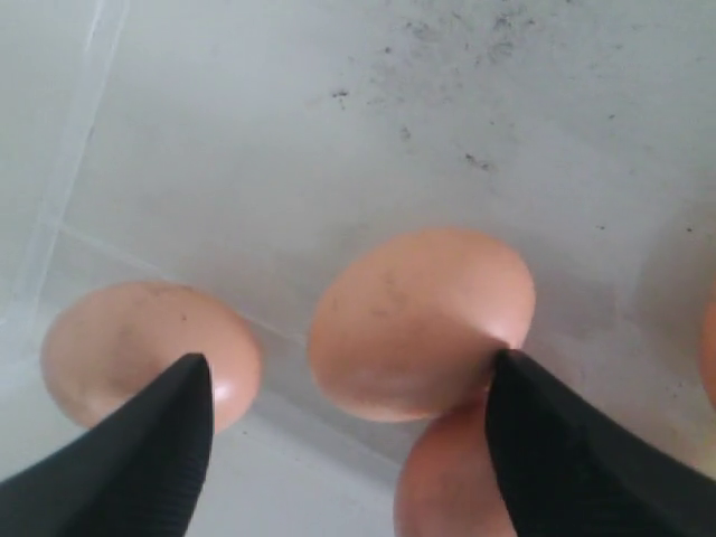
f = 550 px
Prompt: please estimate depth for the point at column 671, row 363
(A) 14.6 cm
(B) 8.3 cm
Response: A

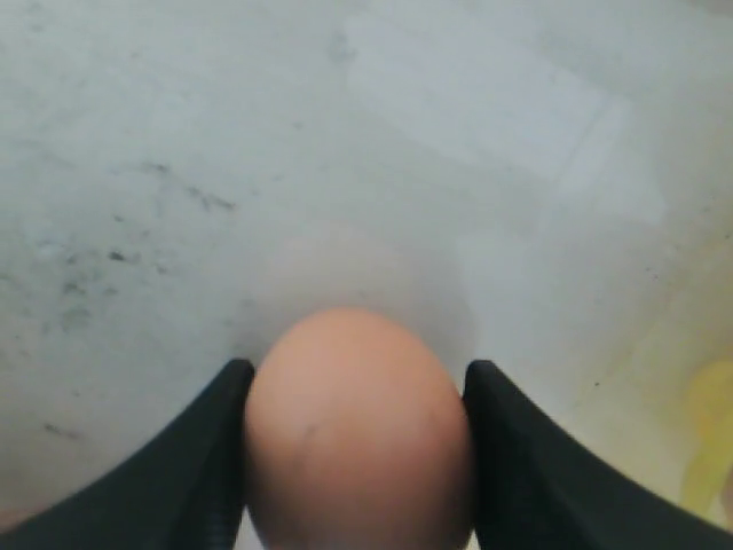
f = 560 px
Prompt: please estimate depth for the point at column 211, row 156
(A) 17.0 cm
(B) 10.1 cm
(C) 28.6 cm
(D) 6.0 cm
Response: B

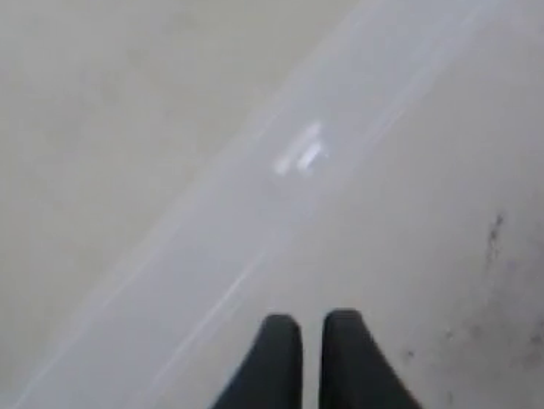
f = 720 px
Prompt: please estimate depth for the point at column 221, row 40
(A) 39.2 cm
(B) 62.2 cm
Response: A

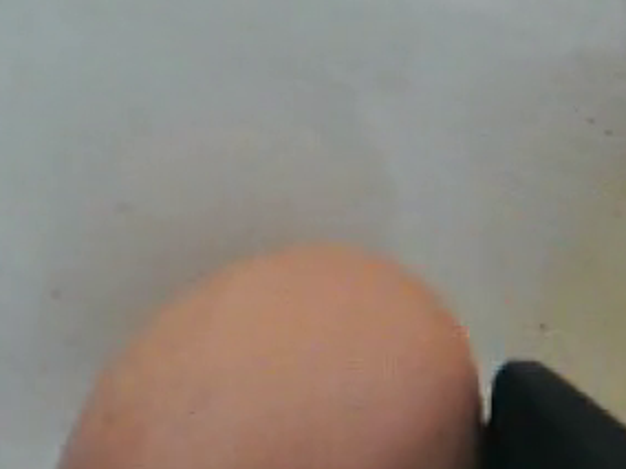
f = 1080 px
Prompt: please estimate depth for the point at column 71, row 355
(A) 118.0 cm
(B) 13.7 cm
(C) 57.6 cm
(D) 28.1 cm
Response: B

